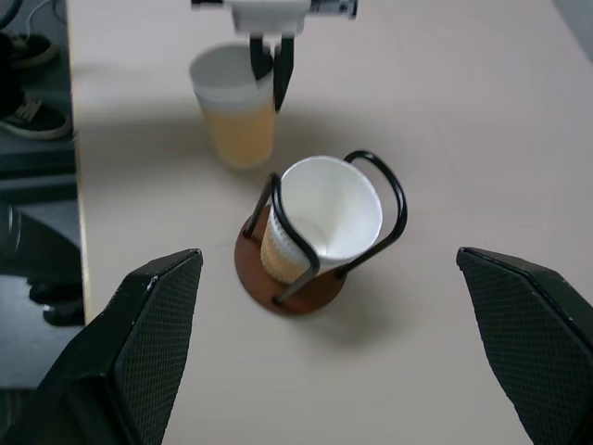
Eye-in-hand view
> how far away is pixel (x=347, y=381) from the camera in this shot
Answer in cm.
30.6
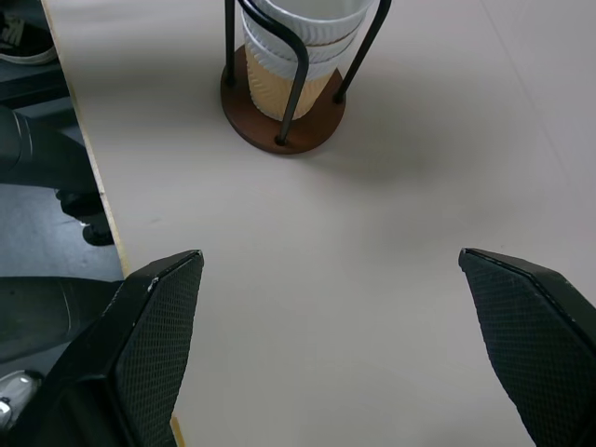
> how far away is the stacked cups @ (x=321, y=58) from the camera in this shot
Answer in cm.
21.2
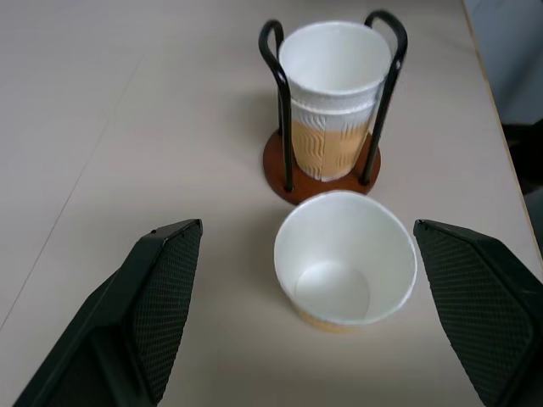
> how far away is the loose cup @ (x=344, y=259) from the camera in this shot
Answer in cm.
23.7
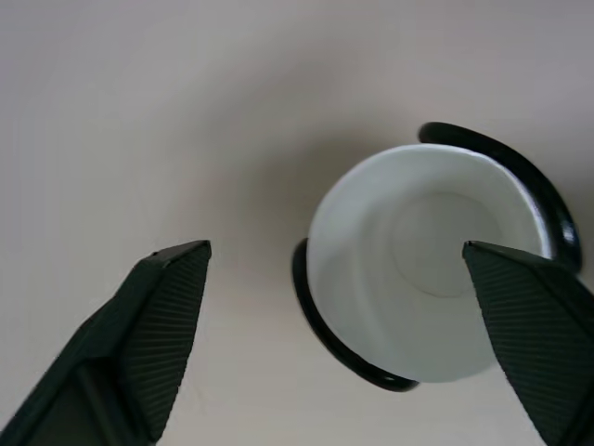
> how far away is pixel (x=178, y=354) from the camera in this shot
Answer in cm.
7.7
